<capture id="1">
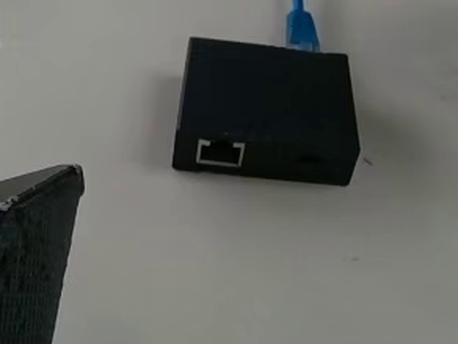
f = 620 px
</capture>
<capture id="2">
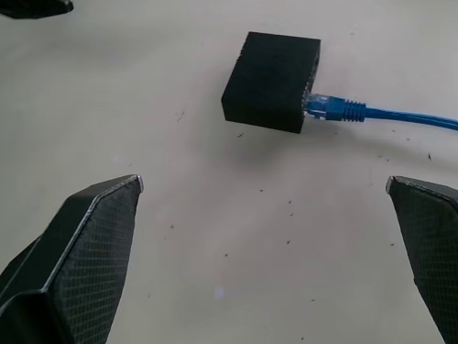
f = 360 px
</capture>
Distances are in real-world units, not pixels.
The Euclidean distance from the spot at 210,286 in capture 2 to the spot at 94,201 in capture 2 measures 0.10 metres.
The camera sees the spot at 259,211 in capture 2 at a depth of 0.18 metres.
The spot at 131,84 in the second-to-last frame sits 0.21 metres from the camera.
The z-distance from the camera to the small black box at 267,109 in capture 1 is 0.19 metres.
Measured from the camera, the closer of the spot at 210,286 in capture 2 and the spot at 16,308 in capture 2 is the spot at 16,308 in capture 2.
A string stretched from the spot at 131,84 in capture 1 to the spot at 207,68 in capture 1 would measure 0.03 metres.
